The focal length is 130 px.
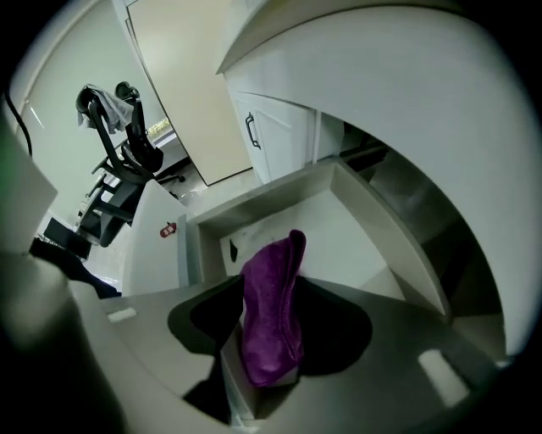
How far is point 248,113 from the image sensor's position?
13.88 inches

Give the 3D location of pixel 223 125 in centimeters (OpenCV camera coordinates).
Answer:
(-34.4, -66.2, 80.7)

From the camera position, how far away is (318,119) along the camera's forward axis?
5.17 inches

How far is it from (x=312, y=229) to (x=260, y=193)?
8.5cm

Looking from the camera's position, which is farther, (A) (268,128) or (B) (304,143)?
(A) (268,128)

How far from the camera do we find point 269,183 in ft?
0.53

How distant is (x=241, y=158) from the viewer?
1.02m

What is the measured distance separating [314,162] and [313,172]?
0.03 meters

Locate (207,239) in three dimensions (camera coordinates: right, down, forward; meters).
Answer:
(-0.085, 0.033, 0.163)

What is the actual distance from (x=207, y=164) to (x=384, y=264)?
118.2cm

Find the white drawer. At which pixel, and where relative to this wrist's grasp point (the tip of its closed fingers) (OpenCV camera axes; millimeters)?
[359,225], offset (132, -39, 50)

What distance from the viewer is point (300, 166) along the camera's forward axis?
208 millimetres

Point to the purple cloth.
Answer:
(268,313)

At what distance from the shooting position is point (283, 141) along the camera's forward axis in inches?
8.90

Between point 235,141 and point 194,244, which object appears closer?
point 194,244

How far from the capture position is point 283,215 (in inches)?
7.51

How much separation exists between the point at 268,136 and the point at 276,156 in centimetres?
5.5

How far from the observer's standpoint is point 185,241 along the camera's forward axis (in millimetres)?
123

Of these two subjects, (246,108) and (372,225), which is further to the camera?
(246,108)
